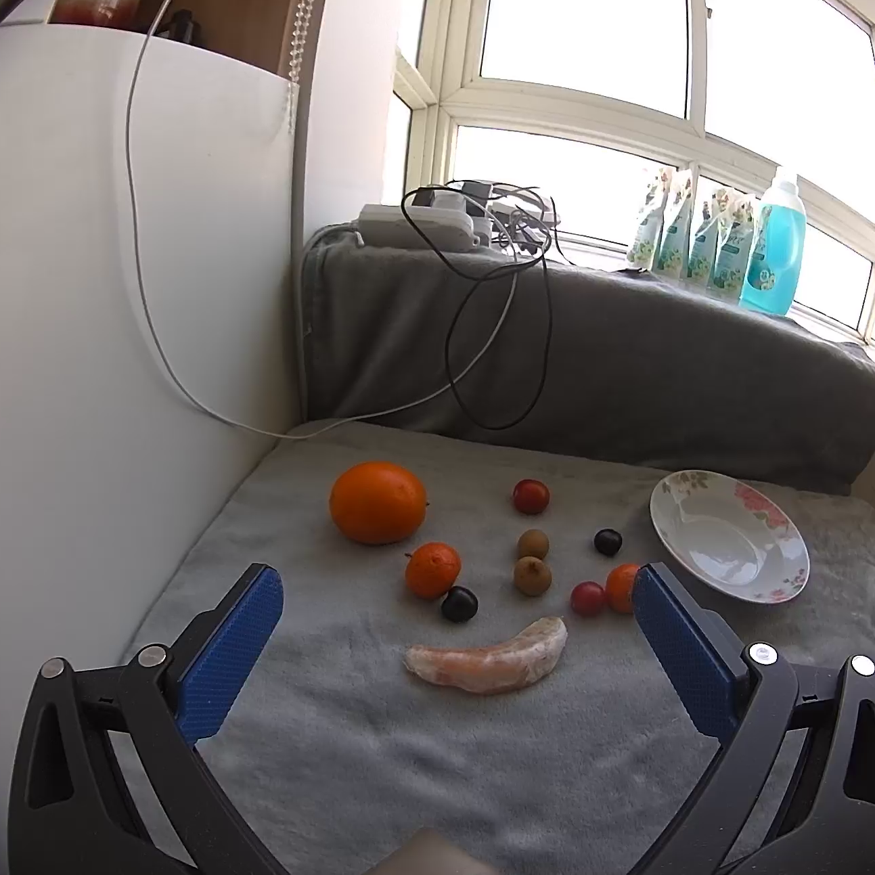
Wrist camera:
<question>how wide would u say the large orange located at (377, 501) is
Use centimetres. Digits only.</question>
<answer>7.4</answer>
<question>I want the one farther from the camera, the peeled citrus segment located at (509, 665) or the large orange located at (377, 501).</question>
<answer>large orange</answer>
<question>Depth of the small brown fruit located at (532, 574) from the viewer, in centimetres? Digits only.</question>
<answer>28.3</answer>
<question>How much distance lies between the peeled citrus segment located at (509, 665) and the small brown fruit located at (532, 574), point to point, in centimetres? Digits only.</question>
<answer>8.0</answer>
